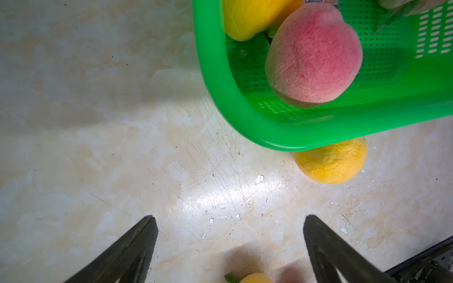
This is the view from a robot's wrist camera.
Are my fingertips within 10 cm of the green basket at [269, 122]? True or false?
true
